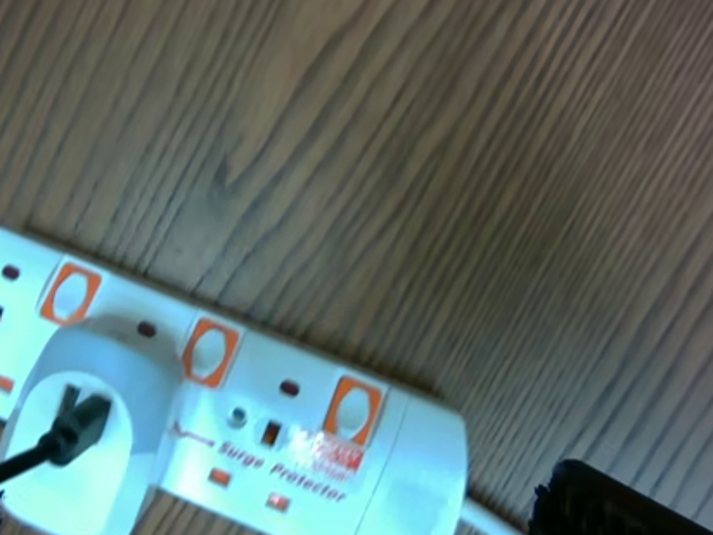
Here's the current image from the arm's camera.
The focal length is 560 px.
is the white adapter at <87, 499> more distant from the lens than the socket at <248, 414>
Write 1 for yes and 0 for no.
0
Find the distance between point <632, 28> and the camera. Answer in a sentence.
From where the picture was taken, point <632, 28> is about 219 mm away.
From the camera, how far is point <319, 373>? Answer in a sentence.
The estimated depth of point <319, 373> from the camera is 195 mm.
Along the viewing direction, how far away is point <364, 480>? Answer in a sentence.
The depth of point <364, 480> is 192 mm.
